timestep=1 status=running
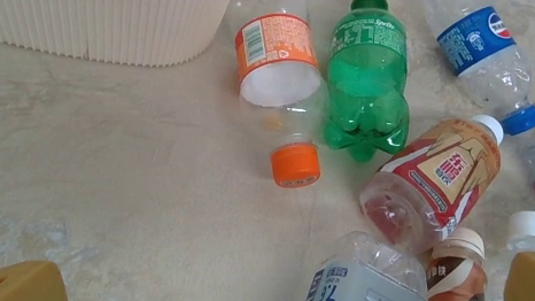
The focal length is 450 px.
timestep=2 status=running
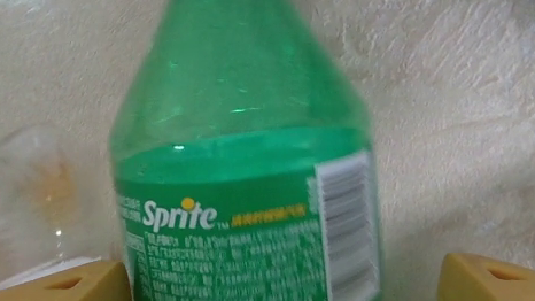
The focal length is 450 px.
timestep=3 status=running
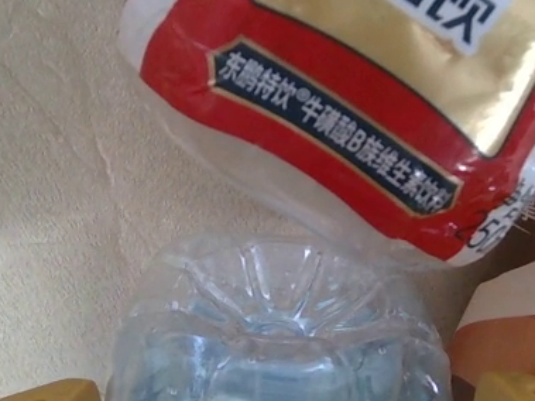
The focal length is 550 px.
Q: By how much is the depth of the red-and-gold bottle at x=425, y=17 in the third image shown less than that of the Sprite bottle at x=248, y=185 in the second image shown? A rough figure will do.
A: 0.02 m
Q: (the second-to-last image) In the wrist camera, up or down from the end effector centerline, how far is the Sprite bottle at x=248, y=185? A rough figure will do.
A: 0.03 m up
